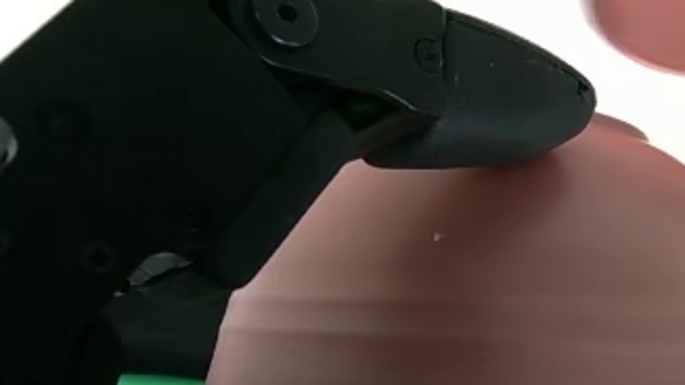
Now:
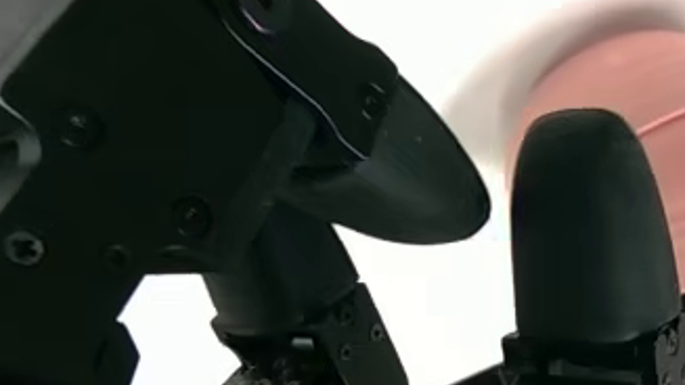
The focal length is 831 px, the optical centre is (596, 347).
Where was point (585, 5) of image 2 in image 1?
out of view
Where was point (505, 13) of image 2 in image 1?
out of view
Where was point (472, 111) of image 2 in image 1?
out of view
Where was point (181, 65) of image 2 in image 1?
on the gripper
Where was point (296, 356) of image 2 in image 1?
moved
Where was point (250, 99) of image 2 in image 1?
on the gripper
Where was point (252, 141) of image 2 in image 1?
on the gripper
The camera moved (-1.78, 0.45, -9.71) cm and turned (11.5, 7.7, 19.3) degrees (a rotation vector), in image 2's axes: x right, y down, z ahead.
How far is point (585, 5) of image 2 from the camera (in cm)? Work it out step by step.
In image 1: out of view, so can't triangulate
Depth ≈ 30.5 cm
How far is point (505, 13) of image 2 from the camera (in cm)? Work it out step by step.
In image 1: out of view, so can't triangulate
Depth ≈ 28.7 cm
